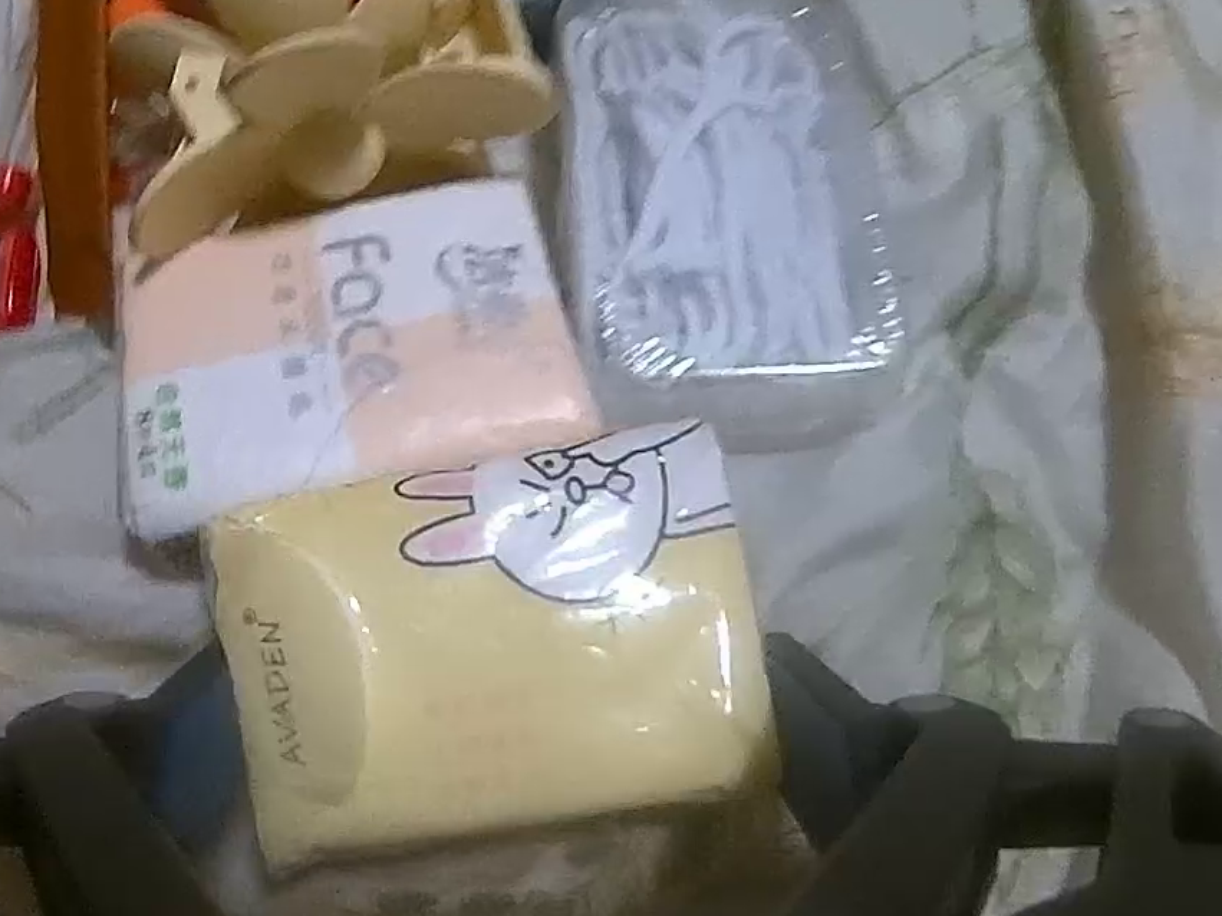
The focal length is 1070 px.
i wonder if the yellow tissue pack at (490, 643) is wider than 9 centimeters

Nope

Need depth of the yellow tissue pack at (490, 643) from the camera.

Around 12.2 centimeters.

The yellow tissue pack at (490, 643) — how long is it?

I'd say 6.2 centimeters.

